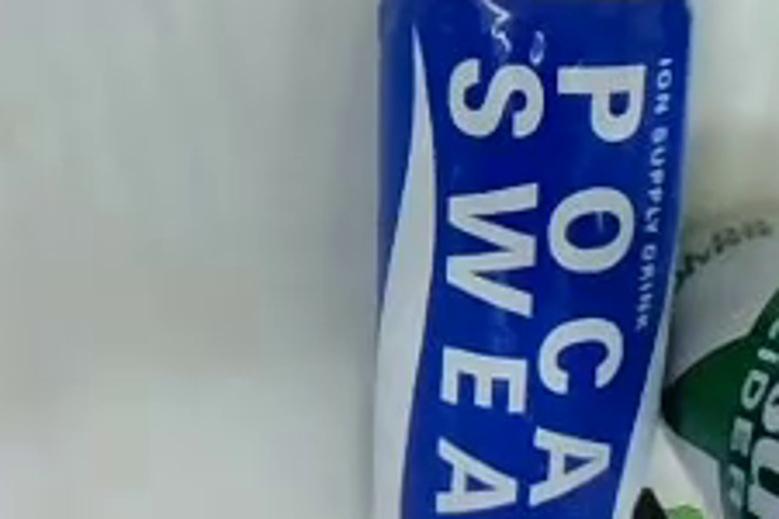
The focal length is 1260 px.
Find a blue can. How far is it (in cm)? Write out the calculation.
Pixel: (534, 309)
Endpoints: (379, 306), (670, 309)
Span in pixels = √((670 - 379)² + (309 - 306)²) = 291 px
Physical span ≈ 4.8 cm
Distance = focal length · physical span / span in pixels = 1260 · 4.8 / 291 = 20.8 cm
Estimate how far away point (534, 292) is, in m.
0.191
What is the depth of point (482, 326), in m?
0.196
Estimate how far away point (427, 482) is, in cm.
21.1
